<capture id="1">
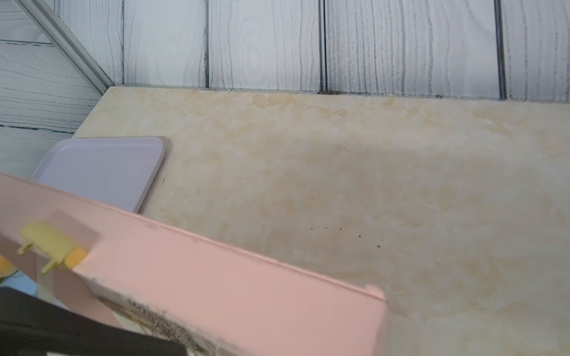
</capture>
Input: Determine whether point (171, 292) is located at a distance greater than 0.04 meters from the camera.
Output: Yes
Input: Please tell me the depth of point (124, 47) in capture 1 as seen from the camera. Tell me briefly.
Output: Depth: 0.602 meters.
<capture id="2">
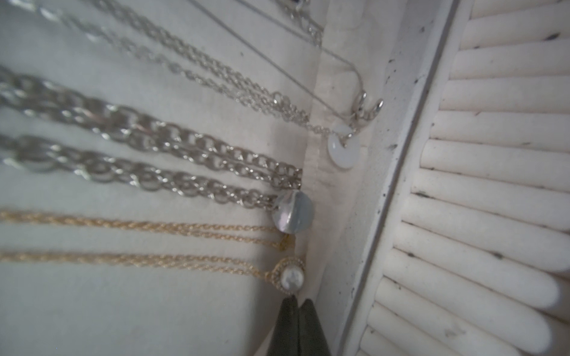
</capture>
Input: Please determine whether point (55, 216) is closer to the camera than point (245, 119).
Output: Yes
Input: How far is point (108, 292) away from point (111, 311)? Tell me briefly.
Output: 0.007 meters
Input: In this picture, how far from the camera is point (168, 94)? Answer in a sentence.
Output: It's roughly 0.066 meters from the lens.
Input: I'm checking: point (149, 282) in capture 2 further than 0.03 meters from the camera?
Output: Yes
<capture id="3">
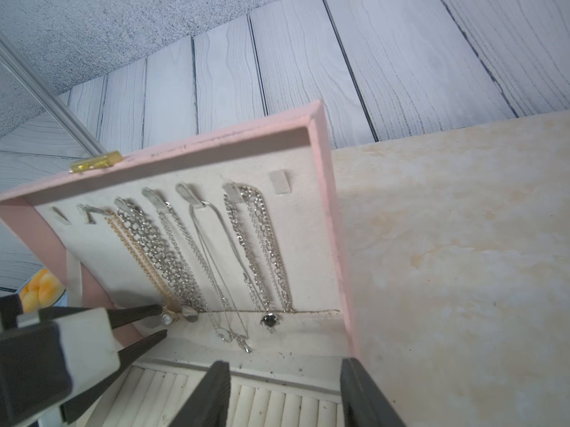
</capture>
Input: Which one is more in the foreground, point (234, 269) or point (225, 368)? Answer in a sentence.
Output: I'd say point (225, 368).
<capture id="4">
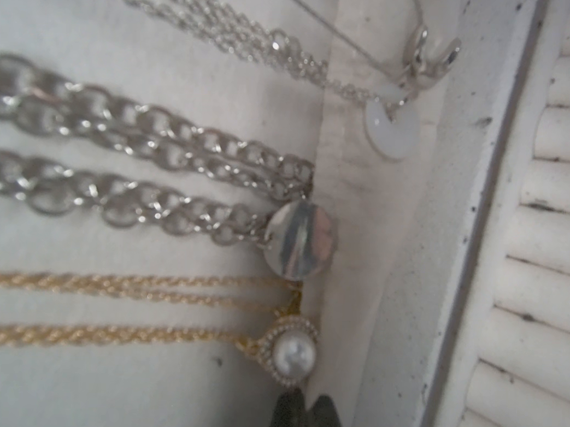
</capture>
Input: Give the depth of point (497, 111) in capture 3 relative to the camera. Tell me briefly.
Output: Close to 0.391 meters.
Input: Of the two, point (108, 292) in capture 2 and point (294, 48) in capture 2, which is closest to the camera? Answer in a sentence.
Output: Point (108, 292) in capture 2 is nearer.
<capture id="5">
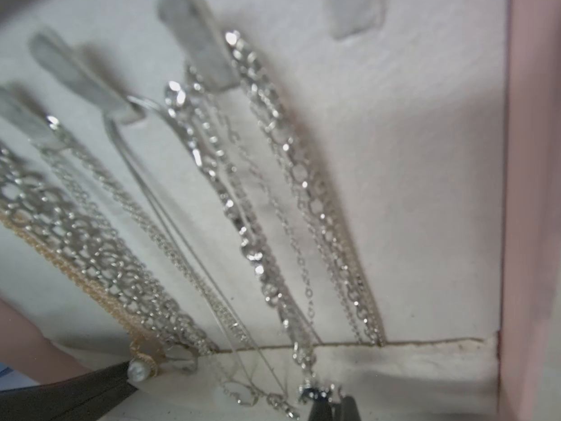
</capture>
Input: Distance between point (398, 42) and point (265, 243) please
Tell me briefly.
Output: About 0.053 meters apart.
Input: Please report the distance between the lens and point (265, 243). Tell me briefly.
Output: Around 0.082 meters.
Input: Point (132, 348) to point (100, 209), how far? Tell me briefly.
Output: Best guess: 0.079 meters.
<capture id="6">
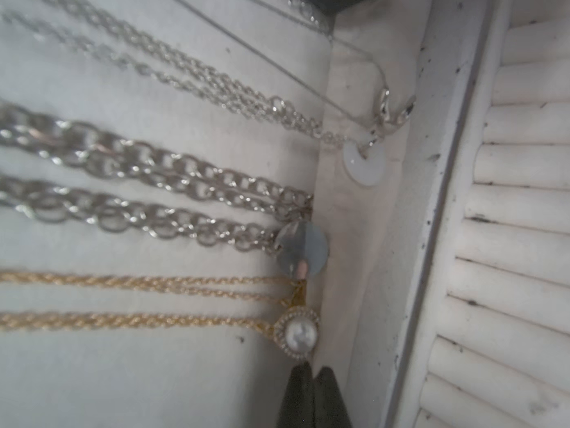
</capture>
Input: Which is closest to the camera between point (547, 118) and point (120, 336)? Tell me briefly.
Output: Point (120, 336), by the look of it.
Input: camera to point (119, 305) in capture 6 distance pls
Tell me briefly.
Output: Looks like 0.070 meters.
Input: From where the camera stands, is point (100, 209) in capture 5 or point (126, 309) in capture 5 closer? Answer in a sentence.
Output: The nearer one is point (100, 209) in capture 5.
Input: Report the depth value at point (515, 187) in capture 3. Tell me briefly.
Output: 0.313 meters, roughly.
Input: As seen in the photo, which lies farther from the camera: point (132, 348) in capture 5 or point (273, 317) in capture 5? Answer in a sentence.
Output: Point (132, 348) in capture 5 sits farther back.
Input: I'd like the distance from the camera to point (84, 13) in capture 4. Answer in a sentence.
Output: It's about 0.059 meters away.
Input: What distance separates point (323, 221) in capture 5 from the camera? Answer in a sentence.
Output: I'd say 0.071 meters.
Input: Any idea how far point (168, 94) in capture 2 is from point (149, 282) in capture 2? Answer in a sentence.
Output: It's about 0.063 meters.
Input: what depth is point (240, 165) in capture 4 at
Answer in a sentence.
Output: I'd say 0.086 meters.
